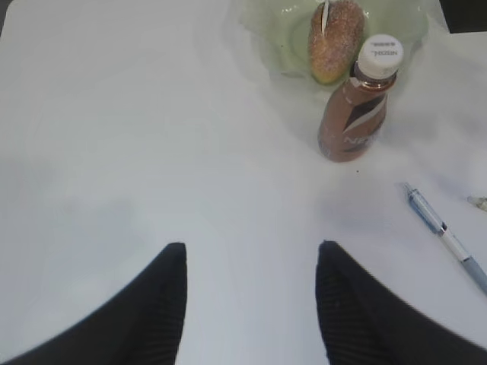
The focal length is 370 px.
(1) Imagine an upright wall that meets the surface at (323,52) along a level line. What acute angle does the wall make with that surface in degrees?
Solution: Around 49°
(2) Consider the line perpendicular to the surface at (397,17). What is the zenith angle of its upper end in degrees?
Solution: Around 55°
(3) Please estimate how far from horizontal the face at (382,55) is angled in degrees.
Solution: Around 4°
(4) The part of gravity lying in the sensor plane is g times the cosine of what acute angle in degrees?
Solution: Around 69°
